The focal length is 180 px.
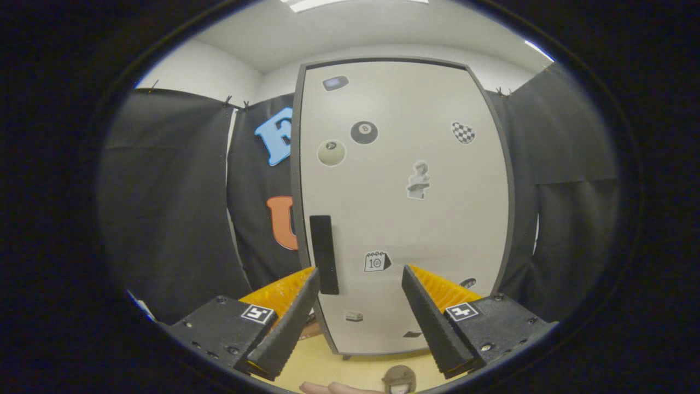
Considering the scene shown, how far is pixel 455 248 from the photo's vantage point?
0.807ft

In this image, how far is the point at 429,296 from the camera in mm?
95

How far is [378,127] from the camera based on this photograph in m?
0.24

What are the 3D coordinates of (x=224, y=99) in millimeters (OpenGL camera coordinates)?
(-907, 834, -765)

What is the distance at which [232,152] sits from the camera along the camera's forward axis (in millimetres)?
902

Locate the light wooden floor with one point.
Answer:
[327, 364]

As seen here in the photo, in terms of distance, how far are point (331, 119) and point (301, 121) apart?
52 mm

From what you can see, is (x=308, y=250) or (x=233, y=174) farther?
(x=233, y=174)

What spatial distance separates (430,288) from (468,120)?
0.964 ft

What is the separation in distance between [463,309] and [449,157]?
9.44 inches

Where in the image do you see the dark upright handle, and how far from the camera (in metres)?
(324,255), 0.261 metres

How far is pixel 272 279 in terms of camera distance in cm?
90.7

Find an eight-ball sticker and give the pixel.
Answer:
(364, 132)

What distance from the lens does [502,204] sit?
0.23 meters

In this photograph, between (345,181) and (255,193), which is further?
(255,193)

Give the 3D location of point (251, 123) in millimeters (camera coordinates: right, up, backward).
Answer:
(-663, 590, -890)

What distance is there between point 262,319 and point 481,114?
40.2cm

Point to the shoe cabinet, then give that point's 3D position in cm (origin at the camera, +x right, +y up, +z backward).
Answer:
(401, 208), at (6.6, -0.7, -25.0)

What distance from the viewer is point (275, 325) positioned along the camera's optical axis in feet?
0.21

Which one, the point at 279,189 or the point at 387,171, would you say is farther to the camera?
the point at 279,189

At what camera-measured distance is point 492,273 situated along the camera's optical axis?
23.9 centimetres
